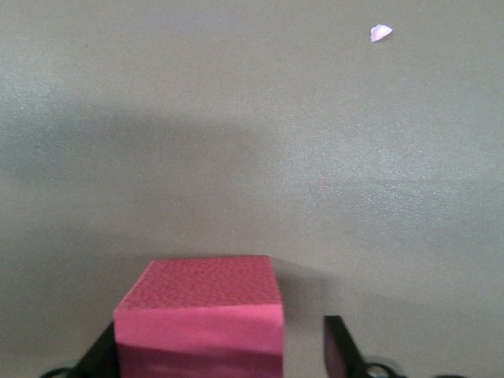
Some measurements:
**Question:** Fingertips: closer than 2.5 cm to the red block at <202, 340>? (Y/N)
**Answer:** N

